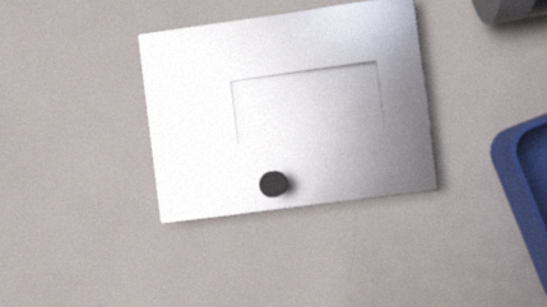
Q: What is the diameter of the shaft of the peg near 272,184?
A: About 0.013 metres
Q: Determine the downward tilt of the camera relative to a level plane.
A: About 84 degrees
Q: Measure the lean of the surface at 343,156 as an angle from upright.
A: About 90 degrees
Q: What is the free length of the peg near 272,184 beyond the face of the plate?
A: About 0.015 metres
